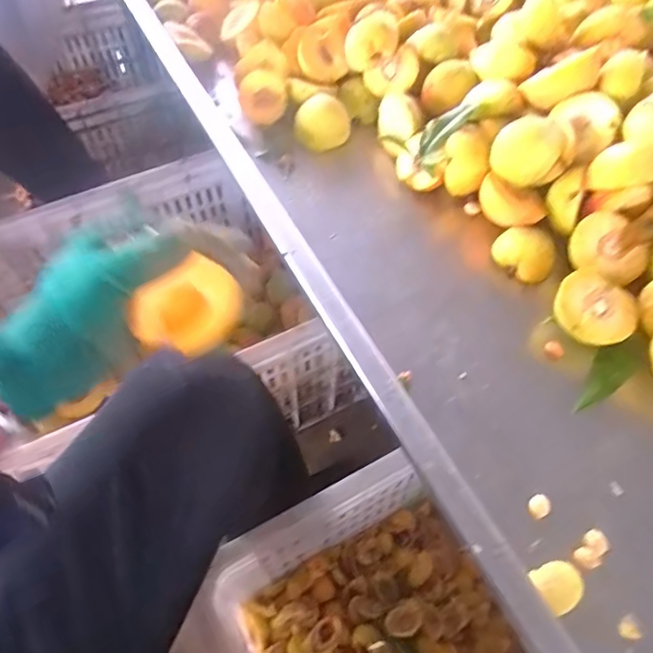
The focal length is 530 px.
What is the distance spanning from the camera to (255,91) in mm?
603

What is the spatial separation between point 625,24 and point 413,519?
2.014 ft

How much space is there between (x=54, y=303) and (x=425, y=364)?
282 mm

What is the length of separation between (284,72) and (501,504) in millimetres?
509

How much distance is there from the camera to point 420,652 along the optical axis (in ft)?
1.835

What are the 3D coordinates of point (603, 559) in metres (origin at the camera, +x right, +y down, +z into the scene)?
(0.186, 0.156, 0.356)

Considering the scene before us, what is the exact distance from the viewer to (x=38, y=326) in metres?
0.262

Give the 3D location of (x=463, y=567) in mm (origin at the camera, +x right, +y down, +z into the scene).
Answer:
(170, 299, 657)

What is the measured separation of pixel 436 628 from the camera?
59.0 centimetres

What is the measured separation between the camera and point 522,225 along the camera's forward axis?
502mm

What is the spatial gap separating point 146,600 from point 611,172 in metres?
0.519

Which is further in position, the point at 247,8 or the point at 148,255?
the point at 247,8

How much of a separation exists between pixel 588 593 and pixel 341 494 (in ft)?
0.759

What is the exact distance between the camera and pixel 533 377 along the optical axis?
0.435 metres

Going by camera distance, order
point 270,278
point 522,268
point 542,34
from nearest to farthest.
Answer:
point 522,268 < point 542,34 < point 270,278

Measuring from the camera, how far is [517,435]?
16.08 inches

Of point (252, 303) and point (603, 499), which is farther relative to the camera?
point (252, 303)

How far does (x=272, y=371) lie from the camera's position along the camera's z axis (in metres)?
0.652

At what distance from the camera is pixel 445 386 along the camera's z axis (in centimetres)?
42.8

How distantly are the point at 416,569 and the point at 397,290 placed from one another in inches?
13.94

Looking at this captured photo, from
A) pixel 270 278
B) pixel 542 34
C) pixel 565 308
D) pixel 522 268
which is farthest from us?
pixel 270 278

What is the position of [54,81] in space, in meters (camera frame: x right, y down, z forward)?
(-0.553, -0.497, 1.075)

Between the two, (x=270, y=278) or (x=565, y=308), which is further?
(x=270, y=278)
